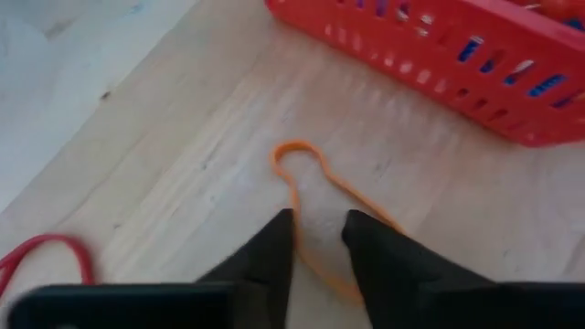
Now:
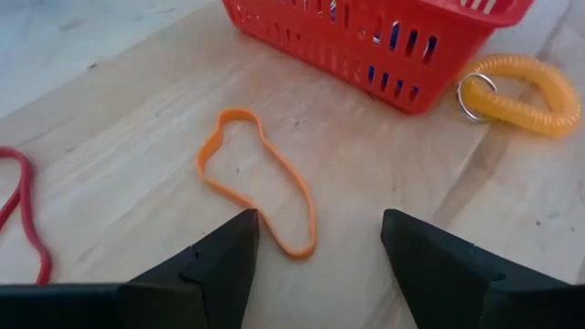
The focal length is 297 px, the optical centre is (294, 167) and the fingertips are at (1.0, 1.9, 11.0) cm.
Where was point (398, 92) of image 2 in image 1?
[514, 126]
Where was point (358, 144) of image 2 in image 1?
[459, 190]
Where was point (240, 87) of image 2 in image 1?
[298, 112]
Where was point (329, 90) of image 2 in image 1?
[411, 111]
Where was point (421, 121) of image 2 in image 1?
[533, 151]
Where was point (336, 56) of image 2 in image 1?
[429, 73]
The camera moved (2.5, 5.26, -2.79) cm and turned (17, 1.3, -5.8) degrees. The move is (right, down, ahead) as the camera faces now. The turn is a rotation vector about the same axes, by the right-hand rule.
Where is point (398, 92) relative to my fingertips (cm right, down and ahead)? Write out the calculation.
In image 1: (514, 126)
Lens distortion: small
With the camera's turn undone = (514, 126) rotated by (-17, -1.3, 5.8) degrees = (505, 237)
Disparity in y = 237 - 92 = 145 px
Pixels from centre = 237 - 167 = 70 px
Depth = (focal length * move down - pixels from centre * move ahead) / disparity = (297 * 5.26 - 70 * (-2.79)) / 145 = (1562.22 - (-195.3)) / 145 = 1757.52 / 145 = 12.1 cm
Right of the camera = (x - centre x) * depth / focal length = (398 - 294) * 12.1 / 297 = 4.2 cm
Down from the camera = (y - centre y) * depth / focal length = (92 - 167) * 12.1 / 297 = -3.1 cm
From the fingertips = (right, down, depth) - fingertips = (4.2, -3.1, 12.1) - (1.0, 1.9, 11.0) = (3.2, -5.0, 1.1) cm
Between the fingers? no
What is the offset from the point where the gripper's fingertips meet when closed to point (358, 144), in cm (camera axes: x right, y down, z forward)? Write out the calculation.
In image 1: (459, 190)
Lens distortion: small
With the camera's turn undone = (459, 190) rotated by (-17, -1.3, 5.8) degrees = (455, 301)
Disparity in y = 301 - 144 = 157 px
Pixels from centre = 301 - 167 = 134 px
Depth = (focal length * move down - pixels from centre * move ahead) / disparity = (297 * 5.26 - 134 * (-2.79)) / 157 = (1562.22 - (-373.86)) / 157 = 1936.08 / 157 = 12.3 cm
Right of the camera = (x - centre x) * depth / focal length = (358 - 294) * 12.3 / 297 = 2.7 cm
Down from the camera = (y - centre y) * depth / focal length = (144 - 167) * 12.3 / 297 = -1.0 cm
From the fingertips = (right, down, depth) - fingertips = (2.7, -1.0, 12.3) - (1.0, 1.9, 11.0) = (1.7, -2.9, 1.3) cm
Between the fingers? no
